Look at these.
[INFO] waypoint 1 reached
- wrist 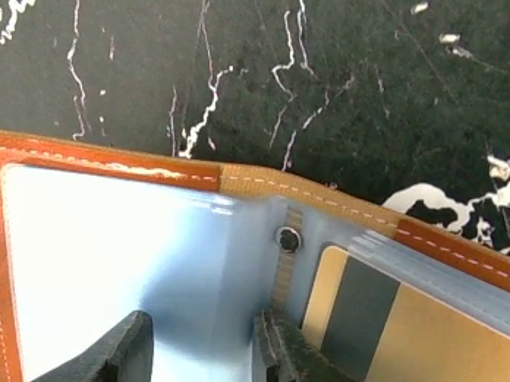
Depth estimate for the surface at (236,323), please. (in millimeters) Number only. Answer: 141
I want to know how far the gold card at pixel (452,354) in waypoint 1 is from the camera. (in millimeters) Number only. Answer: 109
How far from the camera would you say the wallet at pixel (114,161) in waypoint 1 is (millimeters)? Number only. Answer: 130
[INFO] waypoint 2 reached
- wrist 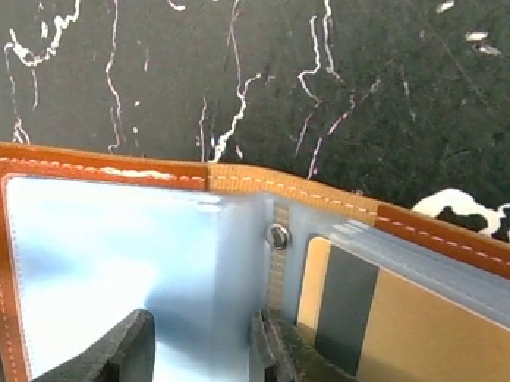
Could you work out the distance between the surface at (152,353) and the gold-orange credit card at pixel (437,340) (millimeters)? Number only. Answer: 74
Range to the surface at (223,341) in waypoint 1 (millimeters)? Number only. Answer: 142
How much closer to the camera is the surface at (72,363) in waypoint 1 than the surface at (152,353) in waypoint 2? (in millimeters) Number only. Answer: 47
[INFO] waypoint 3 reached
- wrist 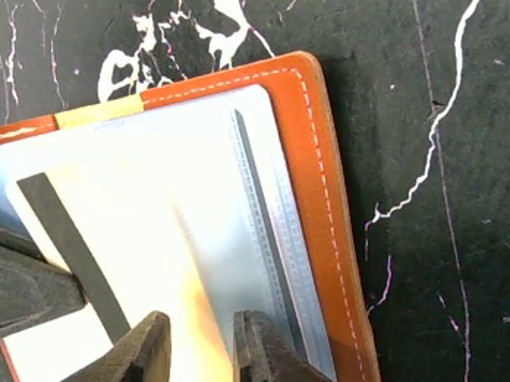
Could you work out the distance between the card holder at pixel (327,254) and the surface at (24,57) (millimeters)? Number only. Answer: 134
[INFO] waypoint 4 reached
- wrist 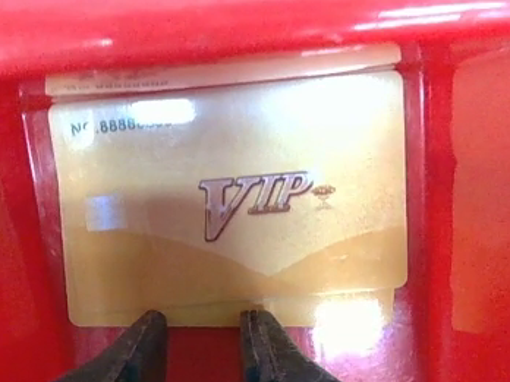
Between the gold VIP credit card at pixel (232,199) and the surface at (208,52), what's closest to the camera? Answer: surface at (208,52)
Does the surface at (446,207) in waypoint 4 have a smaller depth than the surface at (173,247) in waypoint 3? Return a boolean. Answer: True
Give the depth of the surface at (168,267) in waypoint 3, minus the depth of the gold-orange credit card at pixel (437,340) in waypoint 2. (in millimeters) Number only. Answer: 51
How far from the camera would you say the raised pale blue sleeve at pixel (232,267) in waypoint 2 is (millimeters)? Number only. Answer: 135
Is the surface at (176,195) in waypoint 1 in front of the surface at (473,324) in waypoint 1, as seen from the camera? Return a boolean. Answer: False
